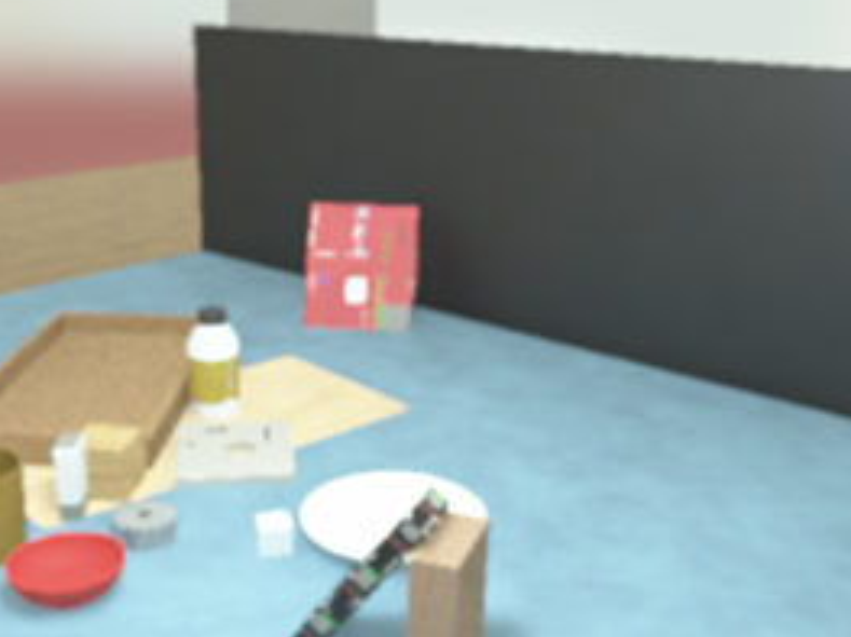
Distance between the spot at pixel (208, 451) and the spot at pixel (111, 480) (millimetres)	111
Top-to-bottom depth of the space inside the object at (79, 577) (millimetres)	22
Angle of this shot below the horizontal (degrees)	18
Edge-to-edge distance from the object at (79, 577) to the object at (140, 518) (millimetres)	24
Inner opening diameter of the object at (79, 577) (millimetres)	81
